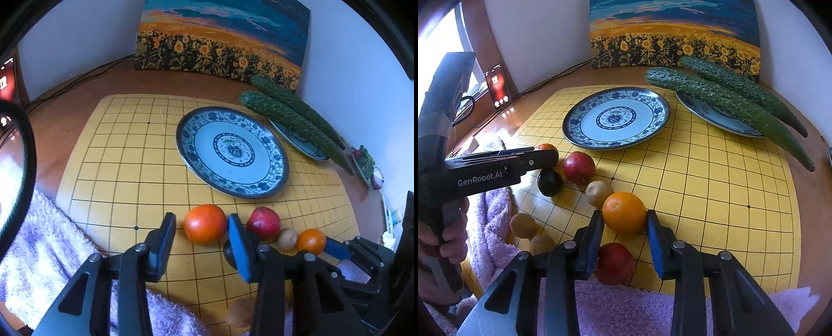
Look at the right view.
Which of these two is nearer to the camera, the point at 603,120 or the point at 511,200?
the point at 511,200

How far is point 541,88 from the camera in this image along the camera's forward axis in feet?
1.296

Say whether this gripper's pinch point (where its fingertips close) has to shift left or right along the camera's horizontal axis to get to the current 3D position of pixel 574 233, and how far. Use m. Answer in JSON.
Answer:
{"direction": "left", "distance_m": 0.046}

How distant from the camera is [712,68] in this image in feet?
0.657

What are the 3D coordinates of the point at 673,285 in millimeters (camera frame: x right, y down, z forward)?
(37, 85, 95)

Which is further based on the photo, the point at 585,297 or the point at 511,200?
the point at 511,200

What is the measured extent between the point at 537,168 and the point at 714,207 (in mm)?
170

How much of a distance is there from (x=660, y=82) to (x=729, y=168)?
15.4cm

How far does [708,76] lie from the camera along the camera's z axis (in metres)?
0.217

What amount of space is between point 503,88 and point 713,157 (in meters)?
0.601

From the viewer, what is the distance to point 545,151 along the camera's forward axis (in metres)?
0.145

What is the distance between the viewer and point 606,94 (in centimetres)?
24.5

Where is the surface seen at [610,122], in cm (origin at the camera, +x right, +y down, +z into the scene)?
(-2.0, -6.9, 20.7)

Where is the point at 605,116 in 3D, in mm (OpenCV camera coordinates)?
(-27, -82, 217)

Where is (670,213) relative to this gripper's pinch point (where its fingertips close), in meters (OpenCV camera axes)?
(0.038, -0.002, 0.001)

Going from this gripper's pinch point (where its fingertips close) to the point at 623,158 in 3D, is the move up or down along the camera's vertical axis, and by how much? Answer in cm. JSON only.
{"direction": "up", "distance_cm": 5.3}

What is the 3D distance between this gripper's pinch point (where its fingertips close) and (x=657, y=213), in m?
0.027

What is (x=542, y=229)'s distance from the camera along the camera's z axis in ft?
0.444

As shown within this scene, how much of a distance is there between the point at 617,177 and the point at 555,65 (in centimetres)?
52.0

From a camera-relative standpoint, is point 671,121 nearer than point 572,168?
No

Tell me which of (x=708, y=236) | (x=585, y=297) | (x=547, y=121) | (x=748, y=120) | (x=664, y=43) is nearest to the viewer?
(x=585, y=297)

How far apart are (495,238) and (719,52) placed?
552mm

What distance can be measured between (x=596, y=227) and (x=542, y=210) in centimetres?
8.7

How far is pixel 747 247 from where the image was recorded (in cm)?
9.8

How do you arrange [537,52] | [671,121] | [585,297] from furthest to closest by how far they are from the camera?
1. [537,52]
2. [671,121]
3. [585,297]

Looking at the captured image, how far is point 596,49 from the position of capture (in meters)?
0.358

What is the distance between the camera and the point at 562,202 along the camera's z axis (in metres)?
0.150
